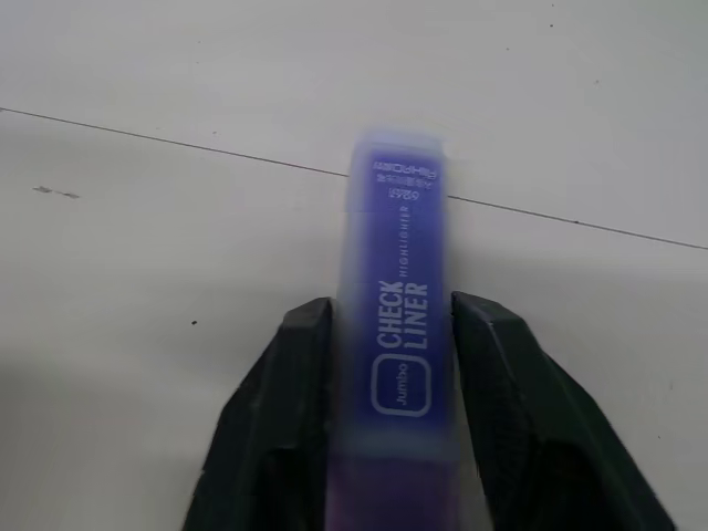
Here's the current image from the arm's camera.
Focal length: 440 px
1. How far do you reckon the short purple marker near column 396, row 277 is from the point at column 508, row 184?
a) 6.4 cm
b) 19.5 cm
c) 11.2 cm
a) 6.4 cm
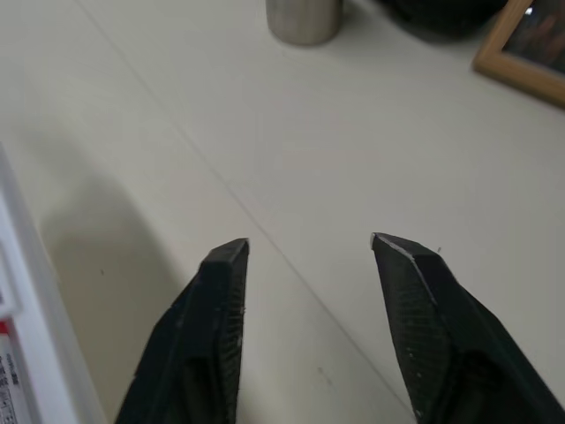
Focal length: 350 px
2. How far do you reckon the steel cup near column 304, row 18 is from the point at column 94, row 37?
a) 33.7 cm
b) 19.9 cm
b) 19.9 cm
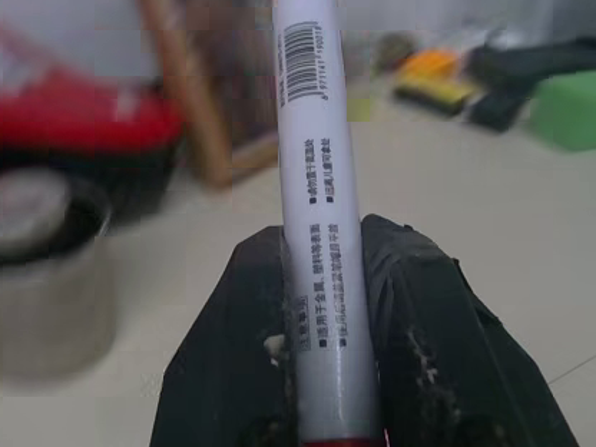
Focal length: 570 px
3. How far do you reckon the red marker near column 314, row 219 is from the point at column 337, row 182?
0.9 cm.
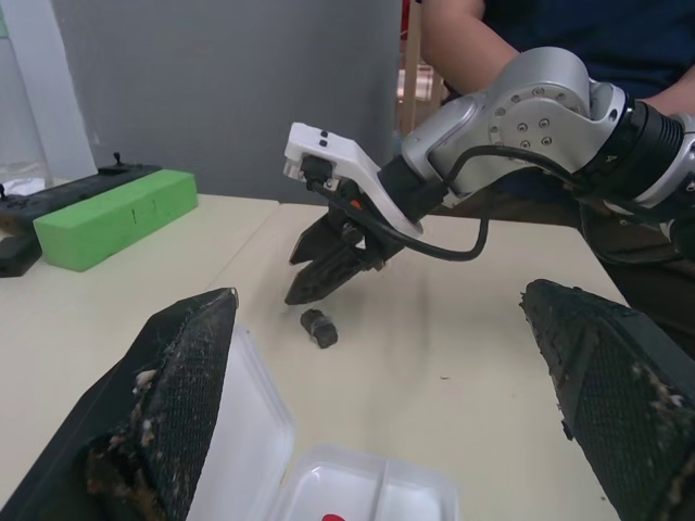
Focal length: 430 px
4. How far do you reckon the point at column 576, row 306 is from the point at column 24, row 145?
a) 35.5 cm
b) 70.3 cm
b) 70.3 cm
